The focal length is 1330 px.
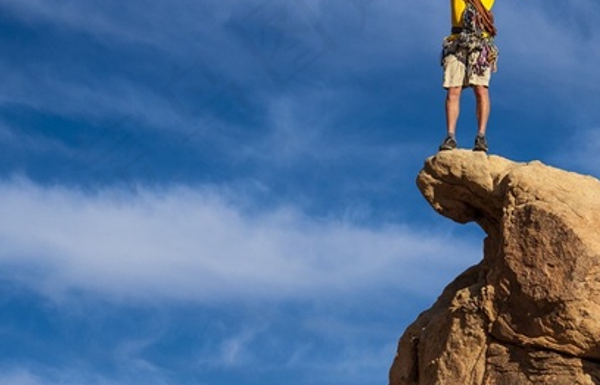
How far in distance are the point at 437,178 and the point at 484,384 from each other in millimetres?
3043

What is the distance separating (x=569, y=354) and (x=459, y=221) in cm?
296

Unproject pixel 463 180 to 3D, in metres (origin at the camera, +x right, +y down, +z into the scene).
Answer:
(2.21, -0.17, 18.01)

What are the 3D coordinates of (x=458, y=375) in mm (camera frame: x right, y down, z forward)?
(2035, 2357, 17159)

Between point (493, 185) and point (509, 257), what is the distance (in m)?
1.41

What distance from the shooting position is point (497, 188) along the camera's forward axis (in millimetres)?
17652

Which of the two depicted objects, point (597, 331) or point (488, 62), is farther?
point (488, 62)

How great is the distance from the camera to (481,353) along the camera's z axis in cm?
1708

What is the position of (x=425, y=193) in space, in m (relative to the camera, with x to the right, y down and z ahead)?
(1.74, 0.01, 18.46)

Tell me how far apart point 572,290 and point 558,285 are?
184mm

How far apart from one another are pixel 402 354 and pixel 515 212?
10.2 feet

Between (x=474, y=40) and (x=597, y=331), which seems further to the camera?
(x=474, y=40)

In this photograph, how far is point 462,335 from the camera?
17.3 metres

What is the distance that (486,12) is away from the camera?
756 inches

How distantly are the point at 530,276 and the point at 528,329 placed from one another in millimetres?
663

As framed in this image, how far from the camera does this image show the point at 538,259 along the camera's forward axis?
16461mm

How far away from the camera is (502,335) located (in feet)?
55.3

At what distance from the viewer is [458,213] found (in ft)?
61.0

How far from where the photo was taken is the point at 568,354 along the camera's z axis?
1641 cm

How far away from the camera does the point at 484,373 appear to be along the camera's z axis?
16.9 m
